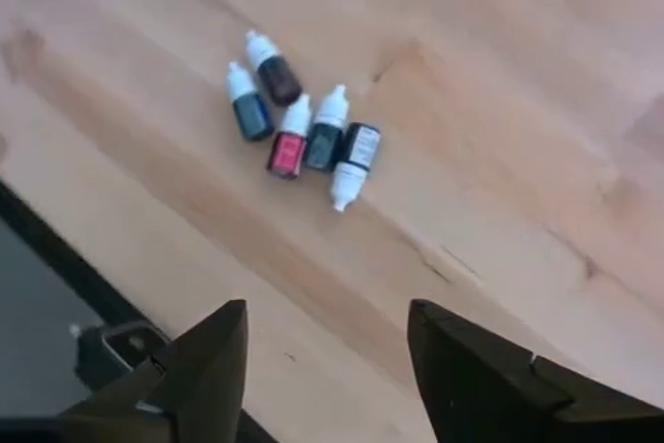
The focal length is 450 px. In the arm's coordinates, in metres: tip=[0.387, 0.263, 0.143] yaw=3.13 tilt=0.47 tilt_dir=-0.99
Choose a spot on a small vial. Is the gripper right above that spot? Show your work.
Small vial: at (289, 145)
Going straight down, the gripper lands at: (387, 287)
Gap right in the picture: about -0.052 m
Gap up in the picture: about 0.079 m
Picture right, in the arm's axes = (cos(yaw), sin(yaw)) = (cos(3.13), sin(3.13)) = (-1.000, 0.012)
Picture up, in the arm's axes = (-sin(yaw), cos(yaw)) = (-0.012, -1.000)
Move = gap right * picture right + gap up * picture up = -0.052 * (-1.000, 0.012) + 0.079 * (-0.012, -1.000) = (0.051, -0.080) m
New position = tip + move = (0.387, 0.263) + (0.051, -0.080) = (0.438, 0.183) m
Length of the move = sqrt(0.051^2 + (-0.080)^2) = 0.095 m
Lined up (within 0.02 m)? 0.095 >= 0.02, so no
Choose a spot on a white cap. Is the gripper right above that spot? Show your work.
White cap: at (332, 111)
Going straight down, the gripper lands at: (387, 287)
Gap right in the picture: about -0.028 m
Gap up in the picture: about 0.098 m
Picture right, in the arm's axes = (cos(yaw), sin(yaw)) = (cos(3.13), sin(3.13)) = (-1.000, 0.012)
Picture up, in the arm's axes = (-sin(yaw), cos(yaw)) = (-0.012, -1.000)
Move = gap right * picture right + gap up * picture up = -0.028 * (-1.000, 0.012) + 0.098 * (-0.012, -1.000) = (0.027, -0.098) m
New position = tip + move = (0.387, 0.263) + (0.027, -0.098) = (0.414, 0.165) m
Length of the move = sqrt(0.027^2 + (-0.098)^2) = 0.102 m
Lined up (within 0.02 m)? 0.102 >= 0.02, so no
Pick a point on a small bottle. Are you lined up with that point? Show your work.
Small bottle: at (277, 77)
Going straight down, the gripper lands at: (387, 287)
Gap right in the picture: about -0.059 m
Gap up in the picture: about 0.119 m
Picture right, in the arm's axes = (cos(yaw), sin(yaw)) = (cos(3.13), sin(3.13)) = (-1.000, 0.012)
Picture up, in the arm's axes = (-sin(yaw), cos(yaw)) = (-0.012, -1.000)
Move = gap right * picture right + gap up * picture up = -0.059 * (-1.000, 0.012) + 0.119 * (-0.012, -1.000) = (0.058, -0.120) m
New position = tip + move = (0.387, 0.263) + (0.058, -0.120) = (0.445, 0.143) m
Length of the move = sqrt(0.058^2 + (-0.120)^2) = 0.133 m
Lined up (within 0.02 m)? 0.133 >= 0.02, so no
